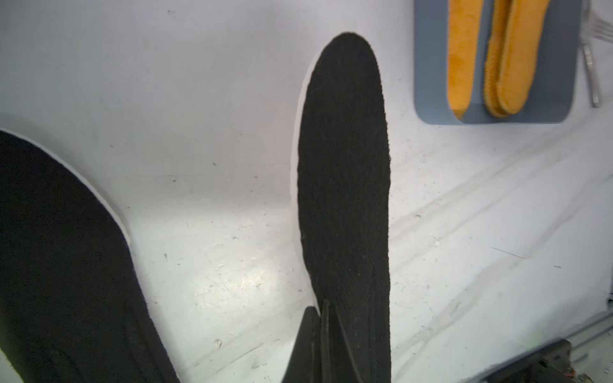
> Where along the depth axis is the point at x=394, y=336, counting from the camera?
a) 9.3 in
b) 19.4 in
a
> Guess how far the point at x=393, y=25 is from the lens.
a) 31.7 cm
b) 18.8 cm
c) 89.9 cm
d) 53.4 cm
b
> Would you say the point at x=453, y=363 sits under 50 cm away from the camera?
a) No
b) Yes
b
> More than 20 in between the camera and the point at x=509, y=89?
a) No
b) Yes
a
